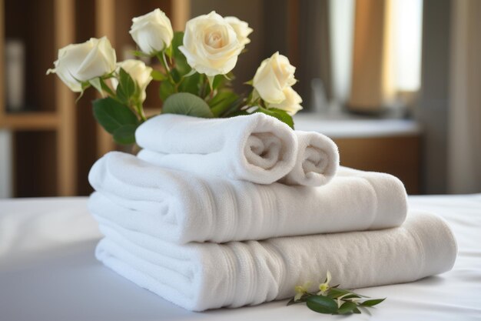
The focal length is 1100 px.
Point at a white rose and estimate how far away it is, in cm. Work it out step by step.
Location: (84, 62)
Edge pixels: (47, 73), (114, 50)
Span in the image = √((114 - 47)² + (73 - 50)²) = 71 px
True span ≈ 8.2 cm
Distance from the camera = focal length · true span / span in the image = 1100 · 8.2 / 71 = 127.0 cm
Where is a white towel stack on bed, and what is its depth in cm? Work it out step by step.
Location: (254, 215)
Edge pixels: (91, 197), (454, 240)
Span in the image = √((454 - 91)² + (240 - 197)²) = 366 px
True span ≈ 36.0 cm
Distance from the camera = focal length · true span / span in the image = 1100 · 36.0 / 366 = 108.2 cm
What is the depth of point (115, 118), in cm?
136.8
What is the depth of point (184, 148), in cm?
114.0
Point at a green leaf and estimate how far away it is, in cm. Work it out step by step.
Location: (187, 105)
Edge pixels: (164, 102), (210, 109)
Span in the image = √((210 - 164)² + (109 - 102)²) = 47 px
True span ≈ 5.5 cm
Distance from the camera = focal length · true span / span in the image = 1100 · 5.5 / 47 = 128.7 cm
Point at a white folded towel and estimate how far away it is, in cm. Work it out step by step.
Location: (277, 262)
Edge pixels: (99, 259), (456, 252)
Span in the image = √((456 - 99)² + (259 - 252)²) = 357 px
True span ≈ 35.3 cm
Distance from the camera = focal length · true span / span in the image = 1100 · 35.3 / 357 = 108.8 cm
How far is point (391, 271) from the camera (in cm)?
113.1
